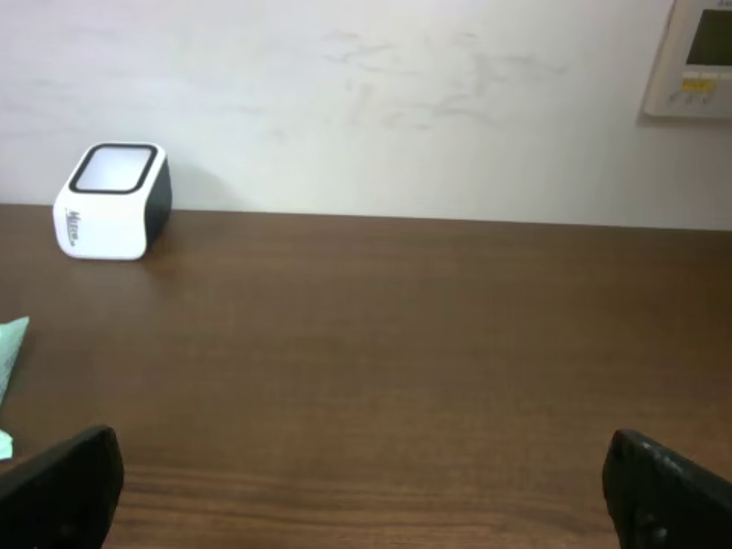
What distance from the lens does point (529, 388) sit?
36.7 cm

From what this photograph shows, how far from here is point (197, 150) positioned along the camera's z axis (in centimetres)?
59.2

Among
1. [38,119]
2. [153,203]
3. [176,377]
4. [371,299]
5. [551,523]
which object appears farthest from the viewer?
[38,119]

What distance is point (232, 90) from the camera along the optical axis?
559 millimetres

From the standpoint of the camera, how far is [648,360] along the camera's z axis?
0.403 m

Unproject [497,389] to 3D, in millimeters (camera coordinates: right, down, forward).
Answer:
(96, 84, 364)

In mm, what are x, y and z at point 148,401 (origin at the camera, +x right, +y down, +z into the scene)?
(-149, 87, 337)

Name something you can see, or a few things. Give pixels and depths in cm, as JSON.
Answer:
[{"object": "scanner", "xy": [110, 202], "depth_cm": 48.3}]

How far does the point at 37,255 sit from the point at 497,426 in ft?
1.573

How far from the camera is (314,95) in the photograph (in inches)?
22.18

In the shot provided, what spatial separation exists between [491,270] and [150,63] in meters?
0.439

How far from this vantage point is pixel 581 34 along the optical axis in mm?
537

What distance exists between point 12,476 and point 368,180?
56.4 centimetres

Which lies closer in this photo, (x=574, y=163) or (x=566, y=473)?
(x=566, y=473)

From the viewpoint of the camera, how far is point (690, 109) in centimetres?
57.5

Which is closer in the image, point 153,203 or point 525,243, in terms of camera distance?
point 153,203

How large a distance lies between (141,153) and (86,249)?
12.1 cm

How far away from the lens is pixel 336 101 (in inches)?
22.33
